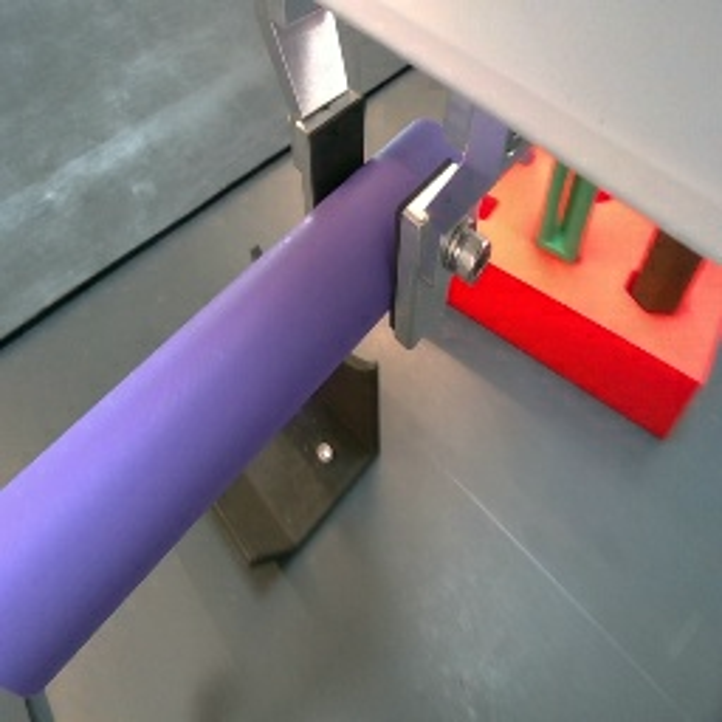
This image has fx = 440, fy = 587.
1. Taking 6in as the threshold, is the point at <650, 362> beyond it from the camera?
yes
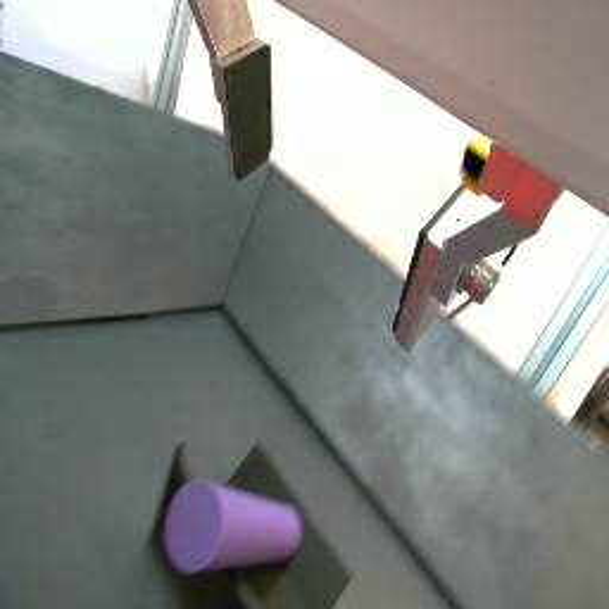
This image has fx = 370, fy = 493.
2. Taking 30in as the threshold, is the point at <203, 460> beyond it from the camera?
no
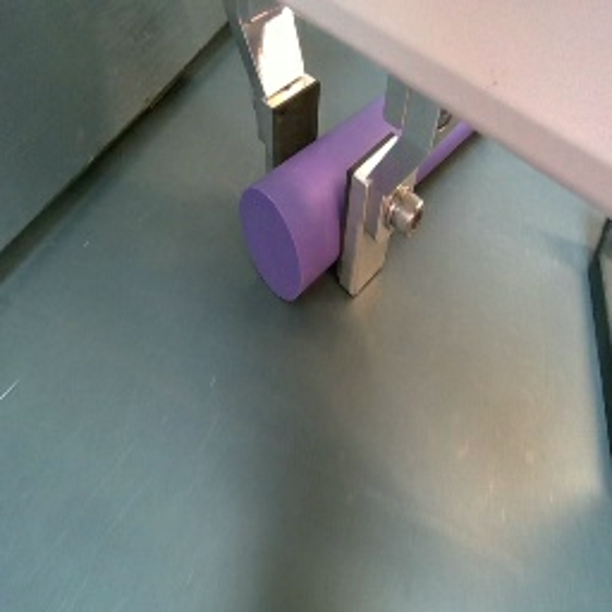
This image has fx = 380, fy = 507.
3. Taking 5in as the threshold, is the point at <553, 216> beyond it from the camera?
yes
